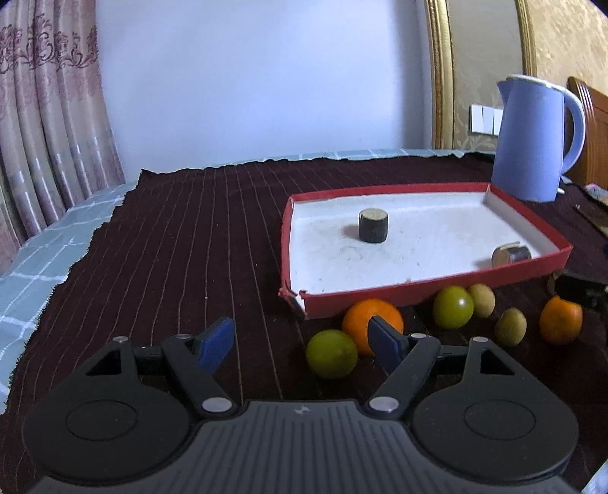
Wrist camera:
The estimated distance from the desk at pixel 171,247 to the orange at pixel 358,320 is 26.7 cm.
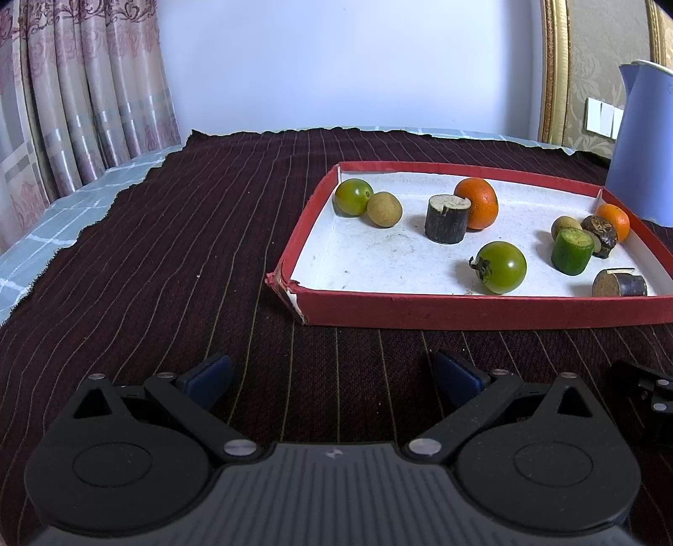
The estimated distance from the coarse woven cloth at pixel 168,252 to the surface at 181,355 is 13.1 cm.
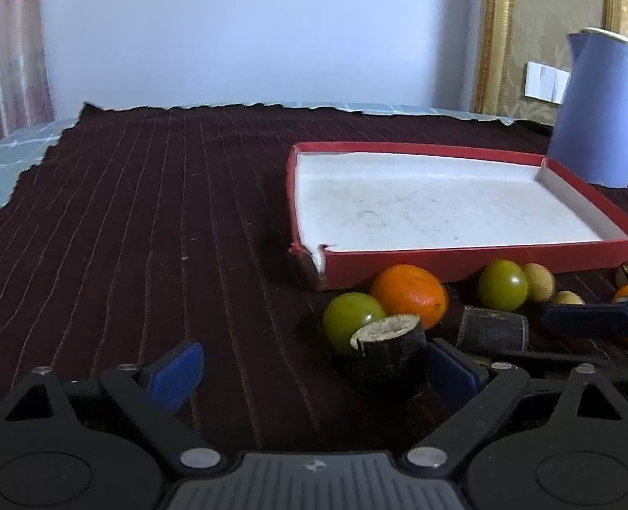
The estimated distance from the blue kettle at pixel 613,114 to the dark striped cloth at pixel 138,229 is 59.6 cm.
